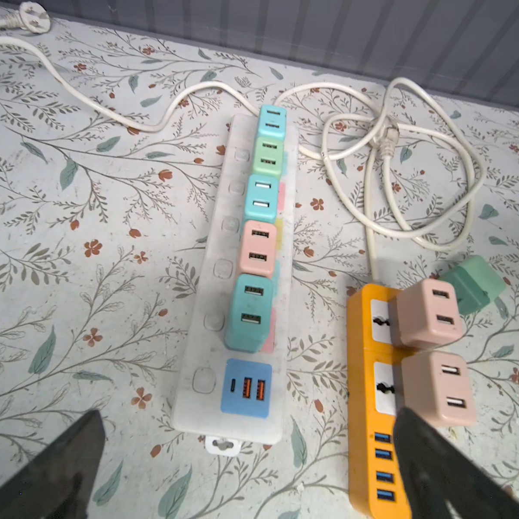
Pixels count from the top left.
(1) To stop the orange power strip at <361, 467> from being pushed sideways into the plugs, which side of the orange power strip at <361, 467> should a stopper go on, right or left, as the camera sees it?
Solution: Left
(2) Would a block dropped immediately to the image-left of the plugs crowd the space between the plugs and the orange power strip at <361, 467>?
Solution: No
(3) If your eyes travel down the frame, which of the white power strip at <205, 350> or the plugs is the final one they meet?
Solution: The white power strip
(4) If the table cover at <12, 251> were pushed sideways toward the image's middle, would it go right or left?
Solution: Right
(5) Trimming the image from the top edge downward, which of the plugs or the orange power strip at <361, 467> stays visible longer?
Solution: The orange power strip
